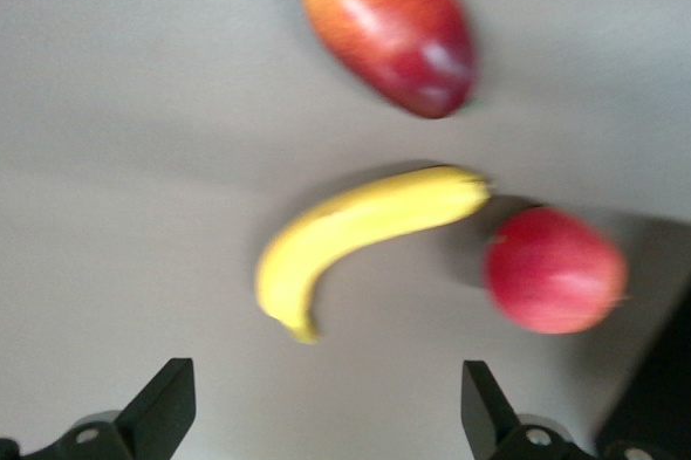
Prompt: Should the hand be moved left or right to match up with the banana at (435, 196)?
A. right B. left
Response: A.

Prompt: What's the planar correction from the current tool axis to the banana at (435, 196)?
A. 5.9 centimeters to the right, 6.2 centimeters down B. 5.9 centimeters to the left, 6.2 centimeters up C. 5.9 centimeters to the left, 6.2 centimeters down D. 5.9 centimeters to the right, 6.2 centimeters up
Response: D.

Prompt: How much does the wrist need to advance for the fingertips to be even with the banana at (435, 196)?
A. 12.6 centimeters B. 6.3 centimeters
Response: A.

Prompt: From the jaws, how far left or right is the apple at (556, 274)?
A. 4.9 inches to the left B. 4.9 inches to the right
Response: B.

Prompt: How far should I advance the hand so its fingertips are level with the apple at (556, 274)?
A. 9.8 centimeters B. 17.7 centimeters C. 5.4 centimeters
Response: A.

